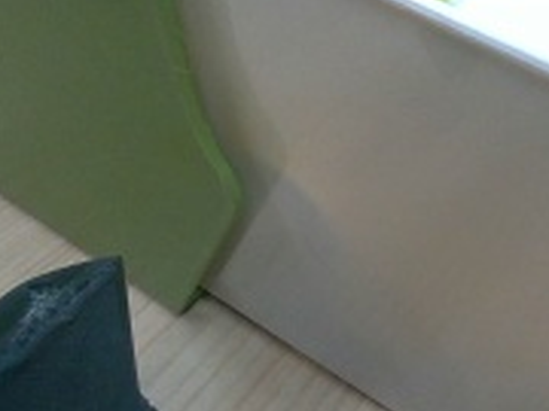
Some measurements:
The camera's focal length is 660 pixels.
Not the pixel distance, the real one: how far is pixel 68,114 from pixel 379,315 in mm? Pixel 379,315 lies at a distance from pixel 68,114 of about 79 mm.
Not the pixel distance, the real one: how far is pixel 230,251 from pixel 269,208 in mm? Pixel 269,208 lies at a distance from pixel 230,251 of about 28 mm.
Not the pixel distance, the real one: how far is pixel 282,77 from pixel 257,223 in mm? Pixel 257,223 lies at a distance from pixel 282,77 of about 54 mm.
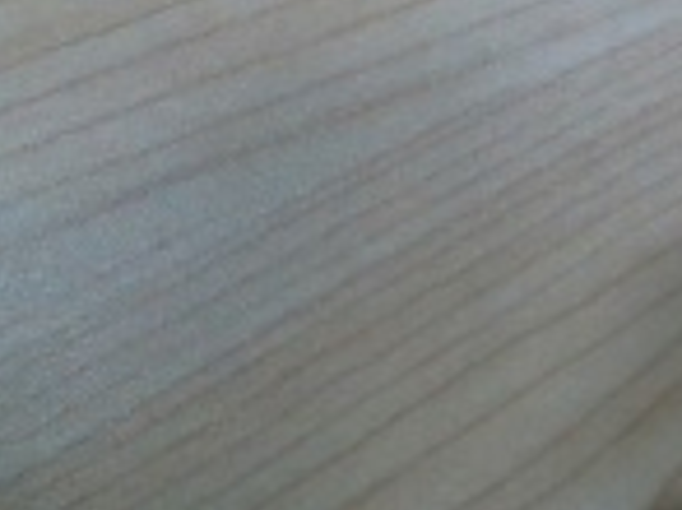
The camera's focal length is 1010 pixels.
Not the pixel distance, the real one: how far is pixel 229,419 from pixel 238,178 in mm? Pixel 238,178 lies at a distance from pixel 229,419 of about 25 mm.
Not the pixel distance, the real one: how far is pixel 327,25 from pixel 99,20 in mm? Pixel 99,20 lies at a distance from pixel 327,25 of about 26 mm.
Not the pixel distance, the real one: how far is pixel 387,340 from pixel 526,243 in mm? Pixel 526,243 lies at a distance from pixel 387,340 of about 18 mm.
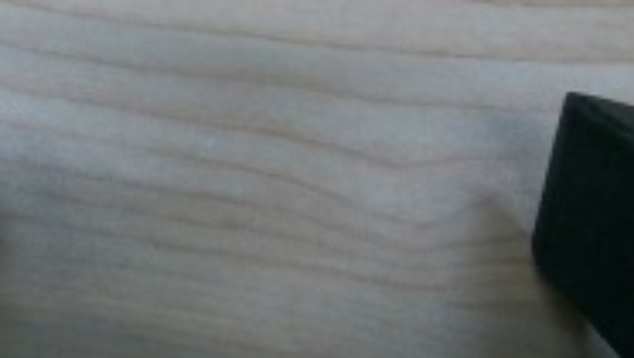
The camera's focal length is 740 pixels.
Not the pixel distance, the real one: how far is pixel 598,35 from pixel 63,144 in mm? Pixel 63,144 lies at a distance from pixel 598,35 of about 85 mm.
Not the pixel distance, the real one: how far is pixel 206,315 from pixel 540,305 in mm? Pixel 540,305 lies at a distance from pixel 206,315 of about 44 mm.
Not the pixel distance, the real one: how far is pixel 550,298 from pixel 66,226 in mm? Pixel 66,226 lies at a distance from pixel 550,298 of about 65 mm.
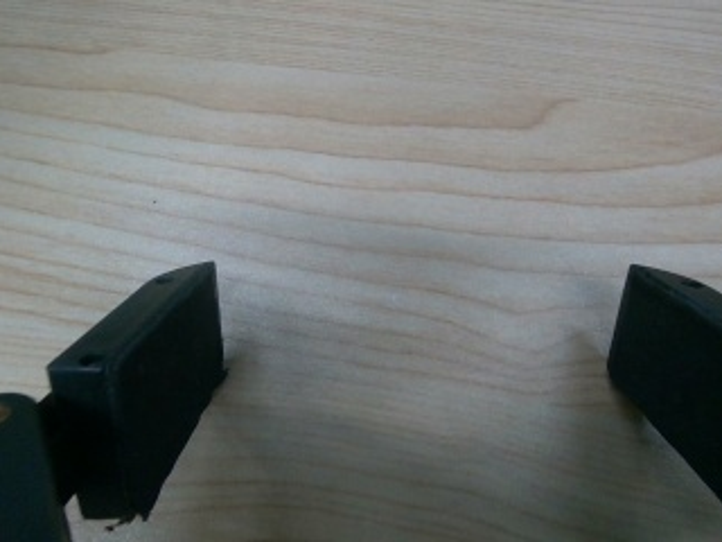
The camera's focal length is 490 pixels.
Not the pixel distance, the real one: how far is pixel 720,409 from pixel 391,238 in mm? Pixel 391,238 lies at a distance from pixel 720,409 of about 70 mm.
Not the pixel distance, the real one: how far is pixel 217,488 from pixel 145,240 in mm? Pixel 145,240 lies at a distance from pixel 217,488 of about 59 mm.
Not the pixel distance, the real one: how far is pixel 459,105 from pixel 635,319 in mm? Pixel 635,319 lies at a distance from pixel 459,105 of about 77 mm.
